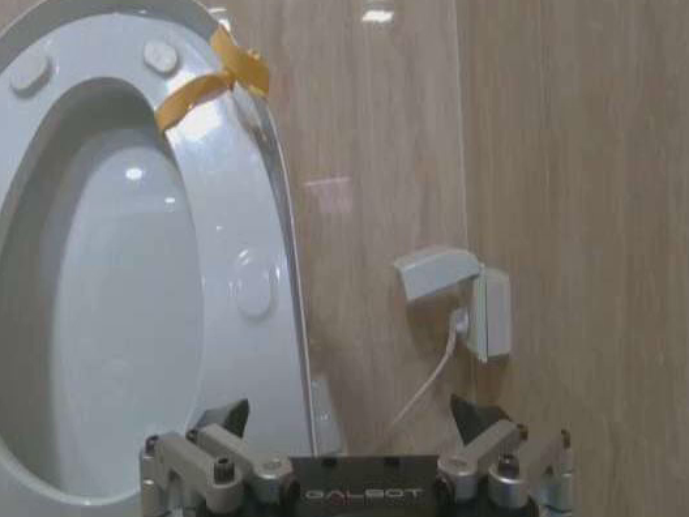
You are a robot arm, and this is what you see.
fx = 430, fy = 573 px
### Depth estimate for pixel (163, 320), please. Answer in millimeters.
389 millimeters.

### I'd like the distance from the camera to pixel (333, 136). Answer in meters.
0.670 meters.

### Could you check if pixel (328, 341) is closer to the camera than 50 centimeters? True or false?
False.

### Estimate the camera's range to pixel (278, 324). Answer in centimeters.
32.5 centimeters.

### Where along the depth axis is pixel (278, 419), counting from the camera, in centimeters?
31.8 centimeters.

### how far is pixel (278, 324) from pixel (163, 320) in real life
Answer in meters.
0.134 meters.

